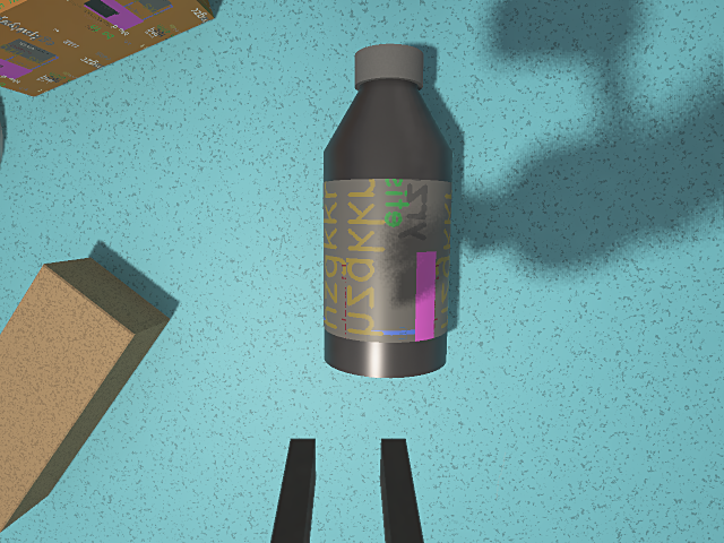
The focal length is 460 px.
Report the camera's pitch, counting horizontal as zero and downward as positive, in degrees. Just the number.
80
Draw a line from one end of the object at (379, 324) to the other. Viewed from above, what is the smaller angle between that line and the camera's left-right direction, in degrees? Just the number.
90
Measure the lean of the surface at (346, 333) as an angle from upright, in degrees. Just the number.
59
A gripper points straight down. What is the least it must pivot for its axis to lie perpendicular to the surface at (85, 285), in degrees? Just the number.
90
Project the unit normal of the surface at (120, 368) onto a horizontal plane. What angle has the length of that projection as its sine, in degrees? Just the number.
90
